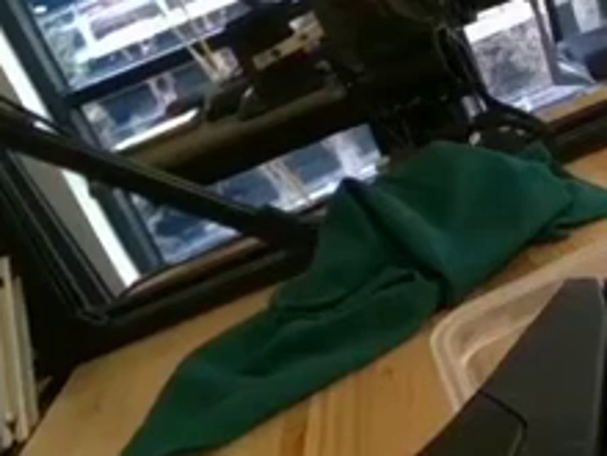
Point x=384, y=380 closer than point x=503, y=410?
a) Yes
b) No

b) No

Give me the depth of point x=368, y=377.
a) 1099 mm
b) 557 mm

b) 557 mm

Please tell me the depth of point x=335, y=29 as seen from the camera.
a) 602 mm
b) 980 mm
c) 370 mm
d) 228 mm

a) 602 mm

Where along the depth axis is point x=315, y=310, counting from the camera?
a) 634 mm
b) 145 mm
c) 70 mm
d) 303 mm

a) 634 mm

What's the z-distance of point x=246, y=333 from the camera?
a) 1314 mm
b) 658 mm

b) 658 mm

